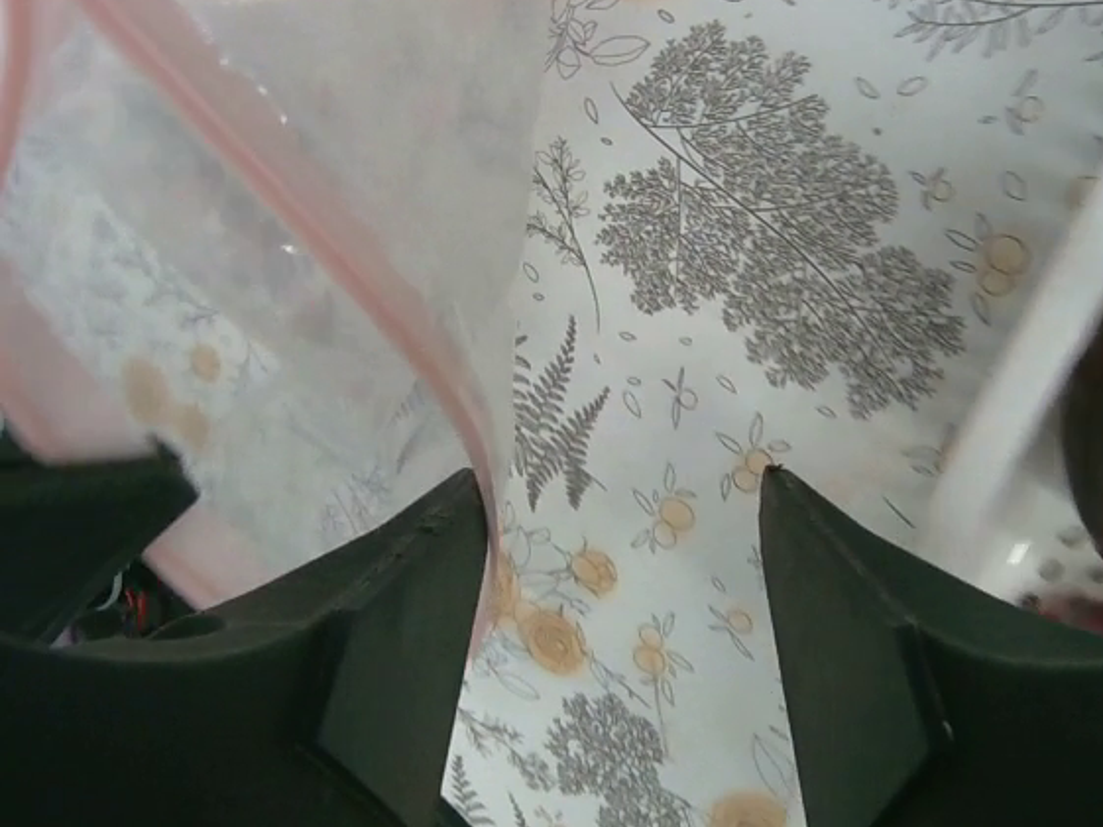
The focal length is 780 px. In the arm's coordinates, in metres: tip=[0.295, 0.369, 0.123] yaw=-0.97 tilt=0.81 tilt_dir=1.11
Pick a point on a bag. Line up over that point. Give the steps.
Bag: at (286, 50)
Going straight down, the gripper lands at: (782, 393)
Offset right in the picture: about -0.200 m
Offset up in the picture: about 0.121 m
Picture right, in the arm's axes = (cos(yaw), sin(yaw)) = (cos(-0.97), sin(-0.97)) = (0.565, -0.825)
Picture up, in the arm's axes = (-sin(yaw), cos(yaw)) = (0.825, 0.565)
Move = offset right * picture right + offset up * picture up = -0.200 * (0.565, -0.825) + 0.121 * (0.825, 0.565) = (-0.013, 0.233) m
Target = tip + move = (0.295, 0.369) + (-0.013, 0.233) = (0.282, 0.602) m
Distance to move = sqrt((-0.013)^2 + 0.233^2) = 0.233 m
Lined up already (within 0.02 m)? 0.233 >= 0.02, so no
